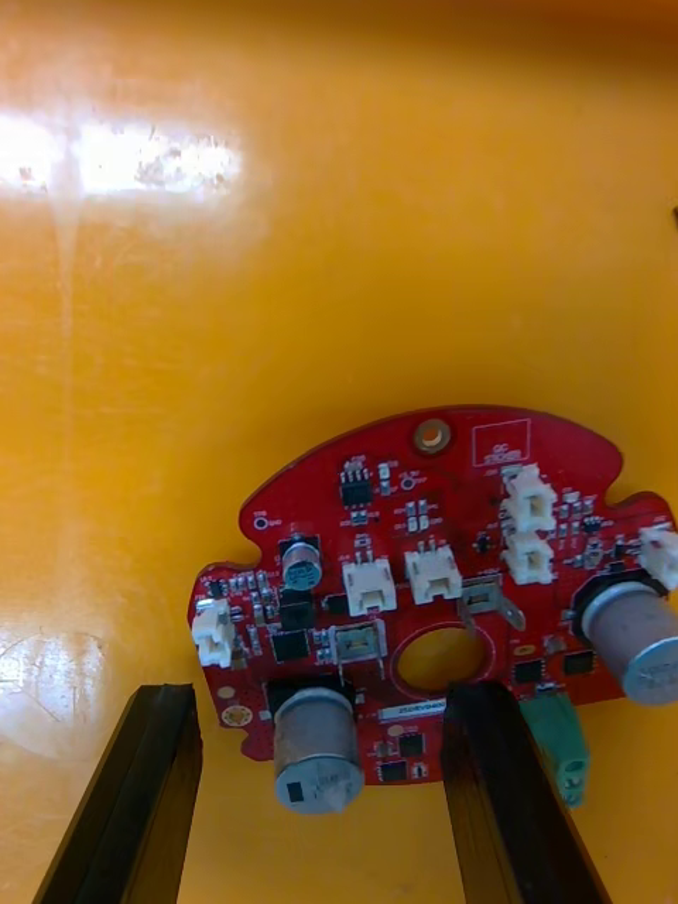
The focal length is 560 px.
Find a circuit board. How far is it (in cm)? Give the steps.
Location: (507, 528)
Endpoints: (209, 690), (609, 506)
Apparent size = sqrt((609 - 209)**2 + (690 - 506)**2) = 440 px
Real size ~ 8.2 cm
Distance from the camera = focal length * real size / apparent size = 560 * 8.2 / 440 = 10.4 cm
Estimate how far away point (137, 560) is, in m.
0.105
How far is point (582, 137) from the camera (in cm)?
9.1
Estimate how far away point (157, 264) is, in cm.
9.1
